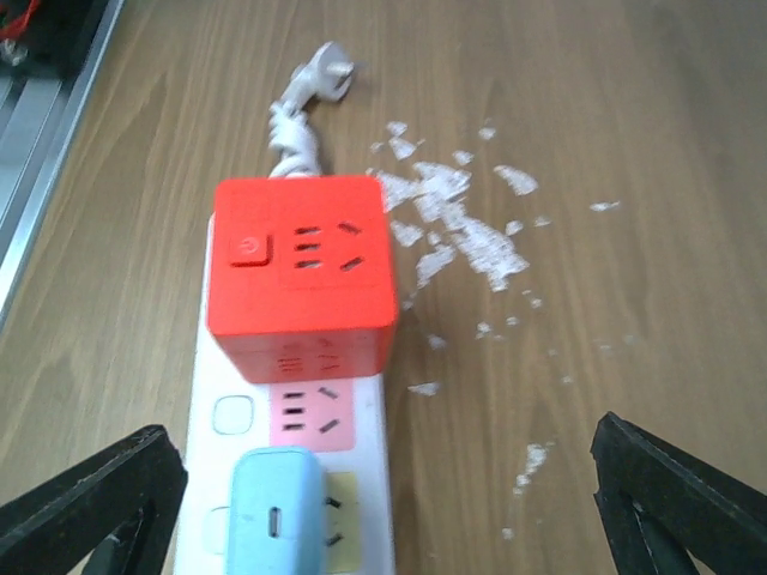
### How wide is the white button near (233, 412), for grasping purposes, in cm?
1.5 centimetres

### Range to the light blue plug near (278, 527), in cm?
13.5 centimetres

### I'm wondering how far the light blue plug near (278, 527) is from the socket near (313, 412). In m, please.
0.058 metres

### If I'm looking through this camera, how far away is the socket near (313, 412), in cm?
19.0 centimetres

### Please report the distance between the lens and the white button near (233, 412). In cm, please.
18.9 centimetres

